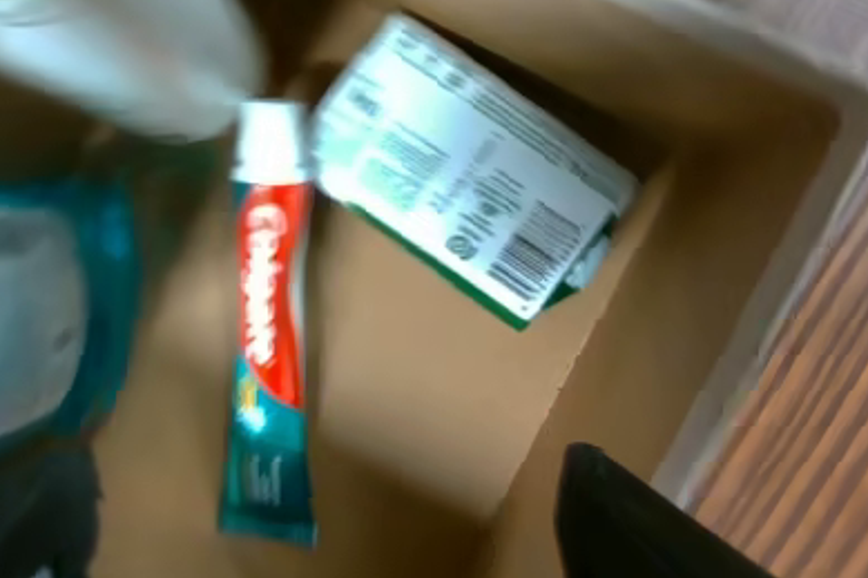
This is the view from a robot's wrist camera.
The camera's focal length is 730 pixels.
* **the red-and-teal toothpaste tube at [264, 355] distance along gripper axis:** 11 cm
* **sideways offset of the white-green packet at [476, 186] from fingertips:** right by 4 cm
* **the white-green packet at [476, 186] distance from viewpoint:** 21 cm
* **left or right the red-and-teal toothpaste tube at [264, 355]:** left
